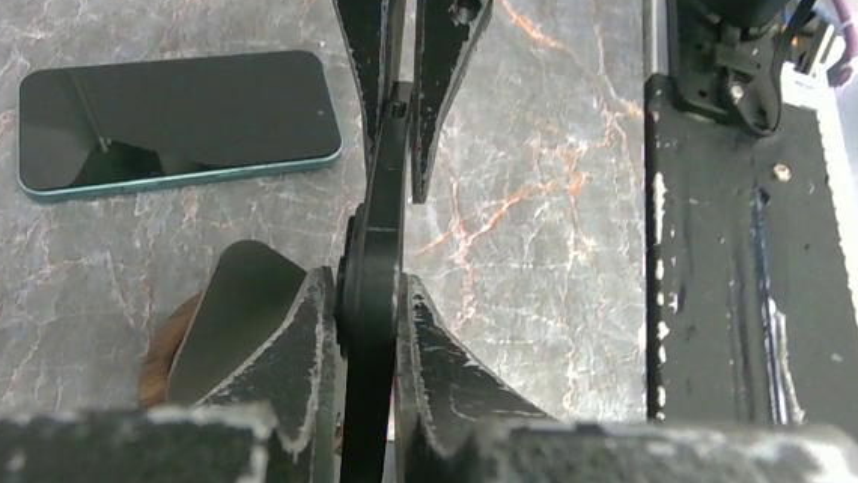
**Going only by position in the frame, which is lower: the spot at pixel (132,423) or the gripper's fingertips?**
the spot at pixel (132,423)

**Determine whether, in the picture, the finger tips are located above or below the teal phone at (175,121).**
below

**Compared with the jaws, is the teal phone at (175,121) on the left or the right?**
left

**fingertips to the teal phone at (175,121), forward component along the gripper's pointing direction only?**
about 15.0 centimetres

